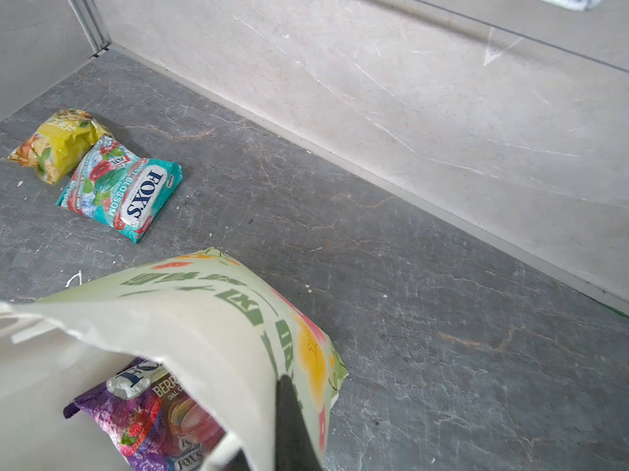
To sit at the horizontal centre of the frame, the yellow packet located at [57, 144] should move right.
Toward the teal packet located at [124, 189], the yellow packet located at [57, 144] needs a camera-frame move of 0.106 metres to the right, 0.065 metres down and 0.009 metres back.
